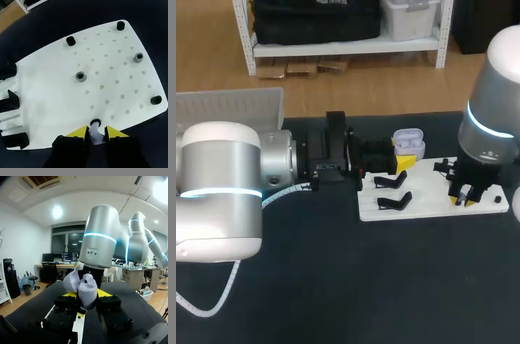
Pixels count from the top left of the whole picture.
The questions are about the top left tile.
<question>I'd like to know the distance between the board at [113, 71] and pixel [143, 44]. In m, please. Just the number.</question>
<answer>0.070</answer>
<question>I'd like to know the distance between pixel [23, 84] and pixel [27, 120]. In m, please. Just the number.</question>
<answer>0.059</answer>
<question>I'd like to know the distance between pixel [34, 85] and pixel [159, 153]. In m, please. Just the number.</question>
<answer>0.215</answer>
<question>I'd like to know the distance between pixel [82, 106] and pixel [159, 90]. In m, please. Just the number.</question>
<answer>0.106</answer>
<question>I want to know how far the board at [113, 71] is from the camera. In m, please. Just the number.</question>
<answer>0.137</answer>
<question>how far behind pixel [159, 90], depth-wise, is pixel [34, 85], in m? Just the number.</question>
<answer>0.040</answer>
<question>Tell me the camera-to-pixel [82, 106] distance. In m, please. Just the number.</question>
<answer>0.136</answer>
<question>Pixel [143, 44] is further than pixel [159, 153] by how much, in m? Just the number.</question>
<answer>0.039</answer>
